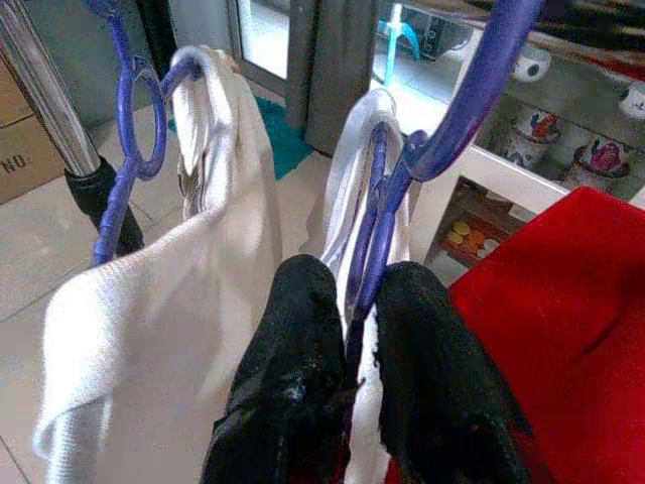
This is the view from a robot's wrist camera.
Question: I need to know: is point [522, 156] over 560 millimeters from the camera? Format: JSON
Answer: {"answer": true}

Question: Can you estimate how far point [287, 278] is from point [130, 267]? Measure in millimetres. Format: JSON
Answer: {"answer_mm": 65}

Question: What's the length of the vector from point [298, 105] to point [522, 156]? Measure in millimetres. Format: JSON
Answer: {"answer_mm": 696}

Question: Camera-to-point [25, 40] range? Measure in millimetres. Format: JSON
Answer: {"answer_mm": 204}

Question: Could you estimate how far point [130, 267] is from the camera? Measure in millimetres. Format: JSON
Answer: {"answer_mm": 121}

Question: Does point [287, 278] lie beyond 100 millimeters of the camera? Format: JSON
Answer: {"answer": false}

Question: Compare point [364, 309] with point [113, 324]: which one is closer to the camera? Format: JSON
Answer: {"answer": "point [364, 309]"}

